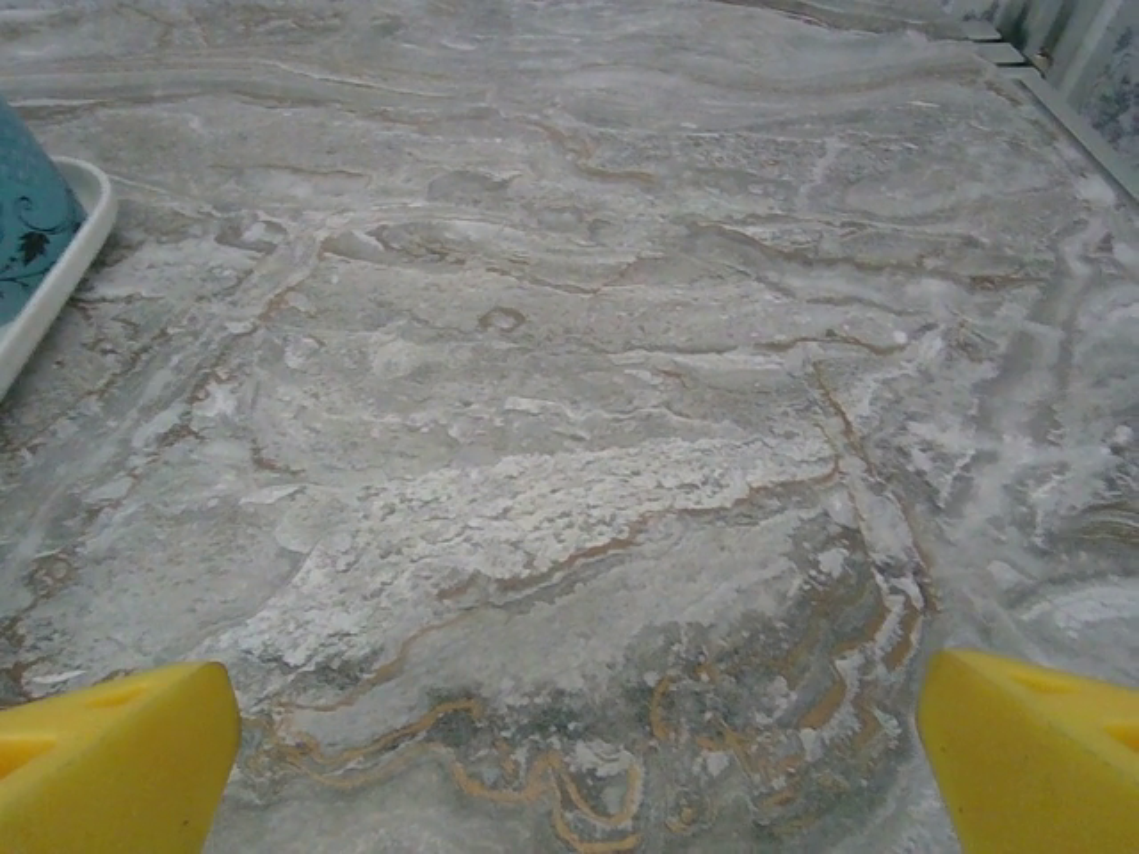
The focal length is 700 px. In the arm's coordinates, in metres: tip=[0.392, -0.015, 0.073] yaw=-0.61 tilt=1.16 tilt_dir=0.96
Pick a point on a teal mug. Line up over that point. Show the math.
Teal mug: pixel (27, 214)
Going straight down, the gripper lands at: (582, 796)
Error right in the picture: about -0.170 m
Error up in the picture: about 0.162 m
Picture right, in the arm's axes = (cos(yaw), sin(yaw)) = (cos(-0.61), sin(-0.61)) = (0.820, -0.573)
Picture up, in the arm's axes = (-sin(yaw), cos(yaw)) = (0.573, 0.820)
Move = error right * picture right + error up * picture up = -0.170 * (0.820, -0.573) + 0.162 * (0.573, 0.820) = (-0.047, 0.230) m
New position = tip + move = (0.392, -0.015) + (-0.047, 0.230) = (0.345, 0.215) m
Distance to move = sqrt((-0.047)^2 + 0.230^2) = 0.235 m
Lined up before moving (within 0.02 m)? 0.235 >= 0.02, so no
